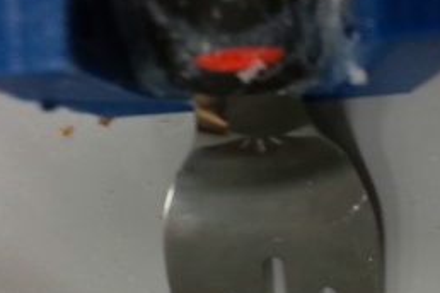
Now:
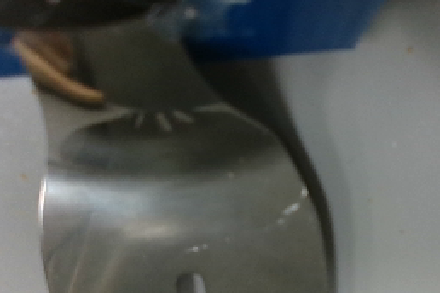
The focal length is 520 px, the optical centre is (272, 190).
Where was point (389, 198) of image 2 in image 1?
[429, 201]
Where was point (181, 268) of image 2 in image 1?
[267, 254]
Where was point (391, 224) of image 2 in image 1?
[430, 221]
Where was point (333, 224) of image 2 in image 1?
[384, 221]
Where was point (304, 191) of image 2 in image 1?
[365, 195]
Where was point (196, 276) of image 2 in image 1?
[278, 260]
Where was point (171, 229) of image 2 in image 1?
[262, 223]
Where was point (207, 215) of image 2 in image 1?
[289, 214]
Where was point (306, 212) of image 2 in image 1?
[365, 211]
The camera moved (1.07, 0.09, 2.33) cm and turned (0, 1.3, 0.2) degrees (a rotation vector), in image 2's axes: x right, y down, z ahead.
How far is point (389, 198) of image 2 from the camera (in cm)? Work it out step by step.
Match in image 1: (429, 201)
Lens distortion: small
Corrected for the turn = (429, 201) rotated by (0, -1.3, -0.2) degrees = (416, 200)
Parallax in x = 416 − 389 = 27 px
Pixels from centre = 416 − 272 = 144 px
Depth = (focal length × move right − pixels from centre × move ahead) / parallax = (520 × 1.07 − 144 × 2.33) / 27 = (556.4 − 335.52) / 27 = 220.88 / 27 = 8.2 cm
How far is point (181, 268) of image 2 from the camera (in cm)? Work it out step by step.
Match in image 1: (267, 254)
Lens distortion: small
Corrected for the turn = (267, 254) rotated by (0, -1.3, -0.2) degrees = (255, 254)
Parallax in x = 255 − 181 = 74 px
Pixels from centre = 255 − 272 = -17 px
Depth = (focal length × move right − pixels from centre × move ahead) / parallax = (520 × 1.07 − (-17) × 2.33) / 74 = (556.4 − (-39.61)) / 74 = 596.01 / 74 = 8.1 cm
